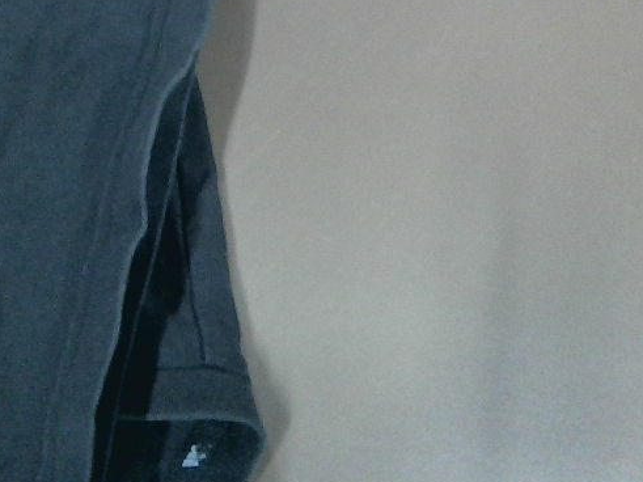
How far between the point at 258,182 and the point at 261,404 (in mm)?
75

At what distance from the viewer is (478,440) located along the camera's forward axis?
212 mm

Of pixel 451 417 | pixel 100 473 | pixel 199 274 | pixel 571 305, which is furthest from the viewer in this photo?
pixel 571 305

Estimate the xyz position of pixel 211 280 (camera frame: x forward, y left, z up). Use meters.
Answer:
(0.189, 0.034, -0.013)

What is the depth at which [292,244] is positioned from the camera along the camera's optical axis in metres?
0.21

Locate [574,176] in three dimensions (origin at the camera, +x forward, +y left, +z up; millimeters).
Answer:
(250, -103, 27)

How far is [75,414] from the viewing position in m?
0.16

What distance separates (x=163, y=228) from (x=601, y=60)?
20.6cm

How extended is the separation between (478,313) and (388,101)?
87 mm

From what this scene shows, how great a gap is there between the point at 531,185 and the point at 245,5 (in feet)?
0.43

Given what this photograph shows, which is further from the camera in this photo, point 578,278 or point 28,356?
point 578,278

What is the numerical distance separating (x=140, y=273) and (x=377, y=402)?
0.09 meters

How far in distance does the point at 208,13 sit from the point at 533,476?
0.19 metres

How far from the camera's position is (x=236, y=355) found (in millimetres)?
182

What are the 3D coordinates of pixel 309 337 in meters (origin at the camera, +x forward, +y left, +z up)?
(0.204, 0.004, -0.033)

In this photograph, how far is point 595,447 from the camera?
0.731 ft

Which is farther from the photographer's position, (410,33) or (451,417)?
(410,33)

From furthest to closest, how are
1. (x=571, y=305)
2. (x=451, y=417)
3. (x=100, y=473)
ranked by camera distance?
(x=571, y=305), (x=451, y=417), (x=100, y=473)

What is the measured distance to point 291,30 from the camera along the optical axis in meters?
0.23

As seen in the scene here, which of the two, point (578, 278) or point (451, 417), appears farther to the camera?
point (578, 278)

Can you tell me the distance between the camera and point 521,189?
241 mm

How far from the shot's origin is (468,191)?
234mm

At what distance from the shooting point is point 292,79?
22.5 centimetres
